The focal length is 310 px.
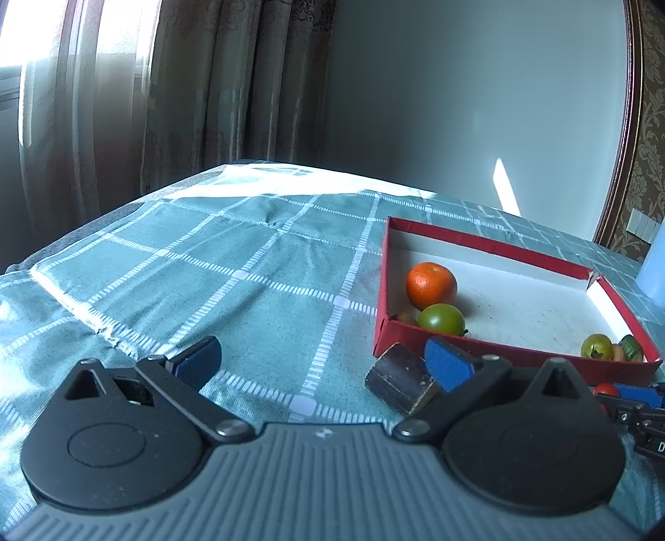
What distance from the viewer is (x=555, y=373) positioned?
75 millimetres

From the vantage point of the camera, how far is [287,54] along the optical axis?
3.198ft

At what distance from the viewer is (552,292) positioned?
30.3cm

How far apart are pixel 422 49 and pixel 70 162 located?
122.3 cm

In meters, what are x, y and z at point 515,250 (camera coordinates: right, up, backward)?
(0.233, 0.016, -0.325)

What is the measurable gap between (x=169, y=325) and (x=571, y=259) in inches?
23.63

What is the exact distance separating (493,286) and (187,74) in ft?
2.852

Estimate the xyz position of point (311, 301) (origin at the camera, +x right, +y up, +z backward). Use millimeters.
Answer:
(-9, -30, -241)

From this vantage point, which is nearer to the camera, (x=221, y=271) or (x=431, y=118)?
(x=221, y=271)

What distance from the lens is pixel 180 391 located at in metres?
0.072

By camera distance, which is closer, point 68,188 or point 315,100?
point 68,188

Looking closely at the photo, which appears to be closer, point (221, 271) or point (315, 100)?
point (221, 271)

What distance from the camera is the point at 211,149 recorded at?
0.811 meters

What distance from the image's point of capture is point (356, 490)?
0.141 ft

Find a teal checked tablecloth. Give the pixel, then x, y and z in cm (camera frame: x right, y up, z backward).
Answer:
(208, 271), at (-10.1, -0.6, -25.8)

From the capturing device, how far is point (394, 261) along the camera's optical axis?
0.314 m

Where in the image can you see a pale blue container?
(654, 266)

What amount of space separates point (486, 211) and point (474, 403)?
2.047 ft

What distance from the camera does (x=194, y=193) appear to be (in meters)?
0.431
